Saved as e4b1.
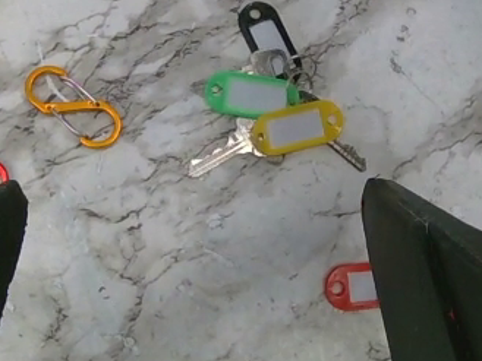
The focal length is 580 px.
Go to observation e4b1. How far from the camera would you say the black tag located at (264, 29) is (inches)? 11.7 inches.
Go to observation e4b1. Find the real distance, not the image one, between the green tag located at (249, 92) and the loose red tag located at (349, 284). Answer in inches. 4.2 inches.
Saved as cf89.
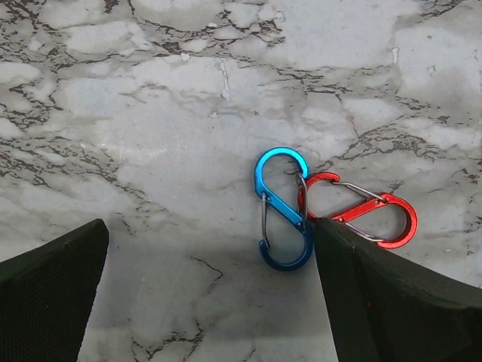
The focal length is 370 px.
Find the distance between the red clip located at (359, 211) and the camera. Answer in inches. 6.1 inches.
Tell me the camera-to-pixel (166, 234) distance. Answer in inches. 6.1 inches.
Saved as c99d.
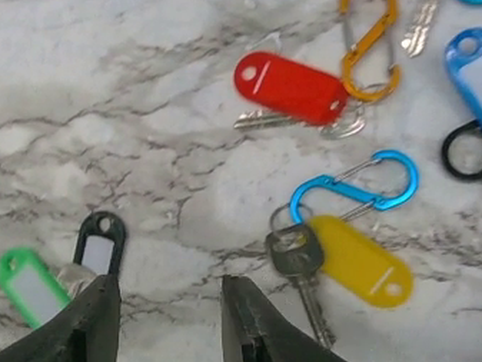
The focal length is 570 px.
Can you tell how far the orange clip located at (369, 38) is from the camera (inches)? 9.2 inches.
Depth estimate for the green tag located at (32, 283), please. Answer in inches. 9.6 inches.
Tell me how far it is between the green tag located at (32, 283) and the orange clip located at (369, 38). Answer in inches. 7.0 inches.
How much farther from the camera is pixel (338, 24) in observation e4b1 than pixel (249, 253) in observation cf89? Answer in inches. 6.1 inches.
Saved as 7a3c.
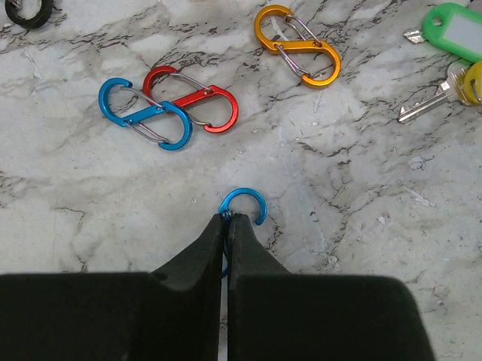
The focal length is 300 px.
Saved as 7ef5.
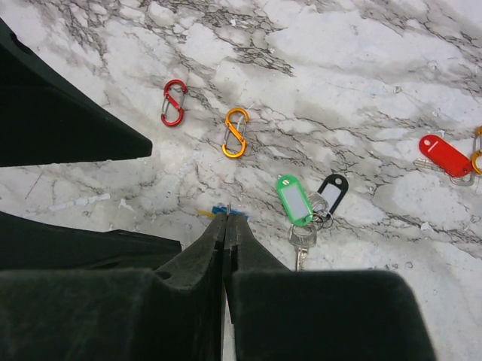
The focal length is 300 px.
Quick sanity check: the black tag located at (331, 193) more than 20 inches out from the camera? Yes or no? No.
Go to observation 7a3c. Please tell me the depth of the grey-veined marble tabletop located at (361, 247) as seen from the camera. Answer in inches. 6.0 inches.
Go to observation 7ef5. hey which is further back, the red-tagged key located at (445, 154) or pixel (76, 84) Pixel (76, 84).
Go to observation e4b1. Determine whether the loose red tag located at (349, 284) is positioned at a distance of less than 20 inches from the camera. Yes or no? Yes.
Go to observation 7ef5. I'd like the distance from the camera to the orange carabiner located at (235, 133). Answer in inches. 11.2 inches.
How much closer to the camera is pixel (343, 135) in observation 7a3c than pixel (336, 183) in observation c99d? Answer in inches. 3.1 inches.
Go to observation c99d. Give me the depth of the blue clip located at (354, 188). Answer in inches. 9.1 inches.
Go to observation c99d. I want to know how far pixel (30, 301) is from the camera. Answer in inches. 9.6 inches.
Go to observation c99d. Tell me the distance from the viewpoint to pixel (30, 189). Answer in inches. 10.0 inches.
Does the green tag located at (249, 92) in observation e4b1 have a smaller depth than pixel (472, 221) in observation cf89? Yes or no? No.
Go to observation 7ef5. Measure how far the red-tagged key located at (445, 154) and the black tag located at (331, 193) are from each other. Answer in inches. 4.3 inches.
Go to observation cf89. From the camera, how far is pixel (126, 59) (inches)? 6.0 inches.
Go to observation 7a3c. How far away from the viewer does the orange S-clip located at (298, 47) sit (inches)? 5.8 inches.
